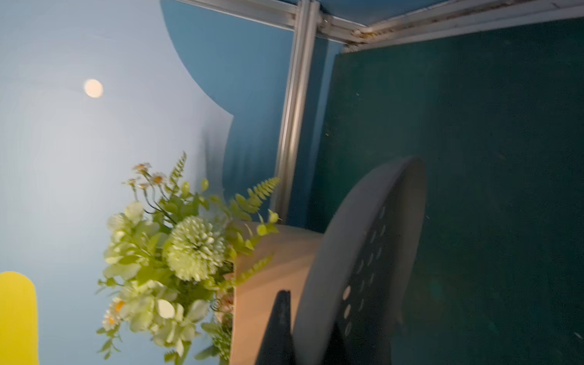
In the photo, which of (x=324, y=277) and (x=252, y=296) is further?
(x=252, y=296)

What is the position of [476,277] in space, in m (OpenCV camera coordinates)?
(0.164, 0.077, 0.238)

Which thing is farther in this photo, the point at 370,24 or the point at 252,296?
the point at 370,24

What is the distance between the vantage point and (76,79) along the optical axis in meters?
0.376

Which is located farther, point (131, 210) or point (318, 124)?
point (318, 124)

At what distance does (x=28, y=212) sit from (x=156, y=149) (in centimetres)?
22.0

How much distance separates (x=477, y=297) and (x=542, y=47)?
0.197 meters

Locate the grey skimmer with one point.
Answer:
(364, 245)

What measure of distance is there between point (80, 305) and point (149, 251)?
35.4 cm

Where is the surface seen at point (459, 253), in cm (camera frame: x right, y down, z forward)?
(15.9, 6.1, 25.3)

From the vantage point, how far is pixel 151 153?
1.462ft

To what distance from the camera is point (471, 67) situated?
0.240 metres

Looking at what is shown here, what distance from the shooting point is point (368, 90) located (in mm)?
390

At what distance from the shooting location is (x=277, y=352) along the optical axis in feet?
0.227

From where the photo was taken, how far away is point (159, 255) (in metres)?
0.300

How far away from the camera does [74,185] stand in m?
0.430

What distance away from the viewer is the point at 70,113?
15.34 inches

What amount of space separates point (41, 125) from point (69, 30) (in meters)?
0.141
